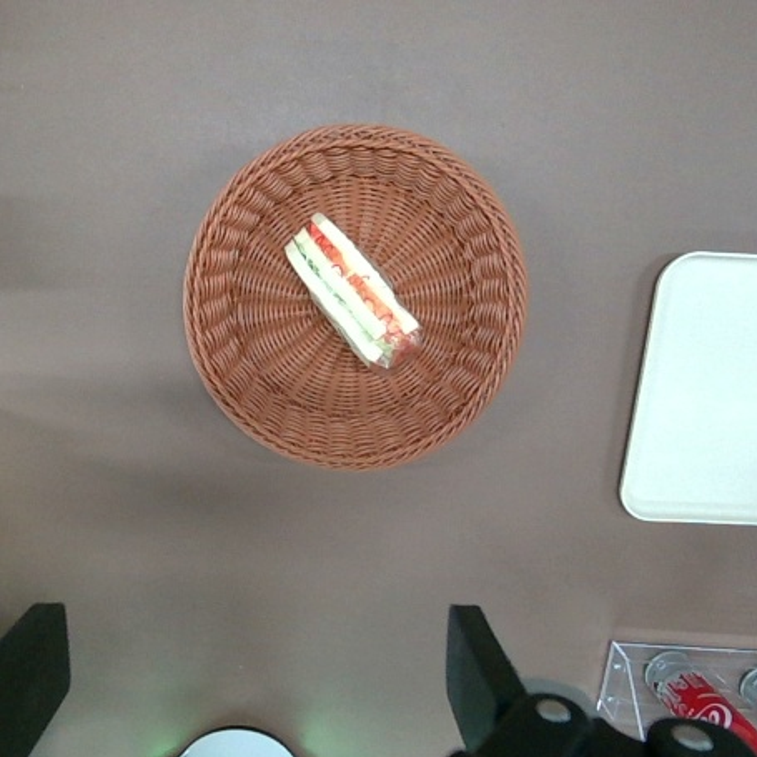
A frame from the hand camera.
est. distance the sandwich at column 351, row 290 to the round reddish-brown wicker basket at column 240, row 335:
137 mm.
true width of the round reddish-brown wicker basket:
291 mm.
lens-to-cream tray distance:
620 mm.
